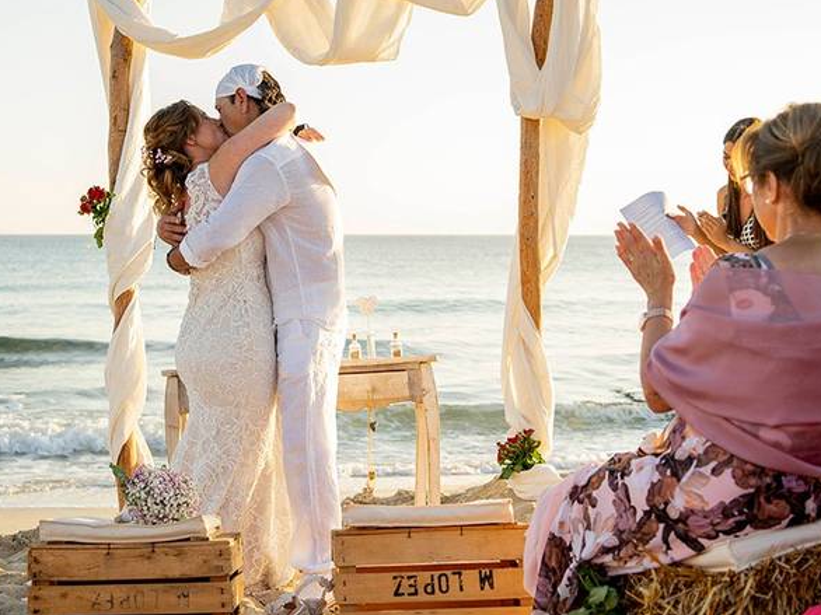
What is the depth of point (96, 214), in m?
6.66
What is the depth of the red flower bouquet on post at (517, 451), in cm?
645.7
